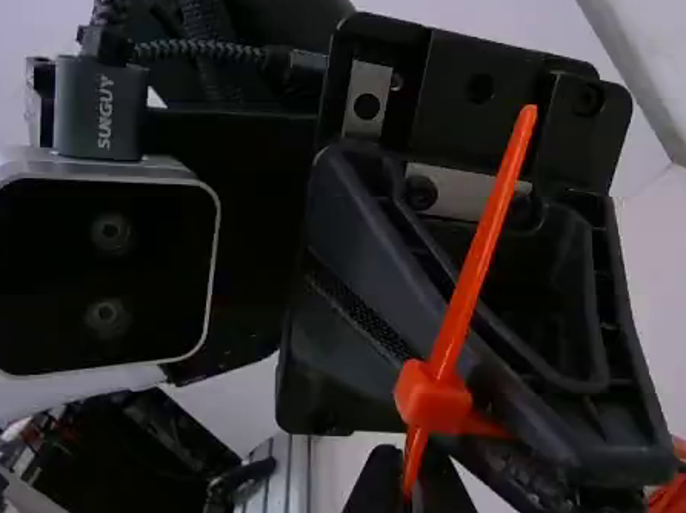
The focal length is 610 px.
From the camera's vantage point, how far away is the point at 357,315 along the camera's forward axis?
112 mm

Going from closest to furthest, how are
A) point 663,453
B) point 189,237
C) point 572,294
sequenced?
point 663,453 → point 572,294 → point 189,237

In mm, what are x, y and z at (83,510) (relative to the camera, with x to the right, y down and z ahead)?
(-809, 801, 1979)

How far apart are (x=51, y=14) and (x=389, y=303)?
2.454 ft

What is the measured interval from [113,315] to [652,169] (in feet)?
2.791

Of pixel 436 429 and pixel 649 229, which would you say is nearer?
pixel 436 429

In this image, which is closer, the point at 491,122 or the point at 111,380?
the point at 491,122

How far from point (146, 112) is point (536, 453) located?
4.23 inches

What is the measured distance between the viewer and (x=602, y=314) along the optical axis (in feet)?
0.336

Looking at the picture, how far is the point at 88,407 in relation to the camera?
2.135 meters

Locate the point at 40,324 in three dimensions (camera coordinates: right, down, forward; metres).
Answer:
(-0.058, 0.013, 0.123)

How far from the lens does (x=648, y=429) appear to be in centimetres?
7.5

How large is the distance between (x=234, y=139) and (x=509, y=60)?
0.214 feet

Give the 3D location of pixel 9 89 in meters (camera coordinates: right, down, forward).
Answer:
(-0.384, -0.194, 0.736)

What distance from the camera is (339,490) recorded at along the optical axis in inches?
30.66

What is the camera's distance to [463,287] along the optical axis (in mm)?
83

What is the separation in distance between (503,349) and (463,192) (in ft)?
0.157

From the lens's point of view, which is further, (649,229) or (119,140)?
(649,229)

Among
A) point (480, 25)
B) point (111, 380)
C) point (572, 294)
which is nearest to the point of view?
point (572, 294)

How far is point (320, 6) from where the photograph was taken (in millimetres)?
193

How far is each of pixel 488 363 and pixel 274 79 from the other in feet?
0.421

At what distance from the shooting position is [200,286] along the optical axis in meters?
0.135

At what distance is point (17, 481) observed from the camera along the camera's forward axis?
42.05 inches
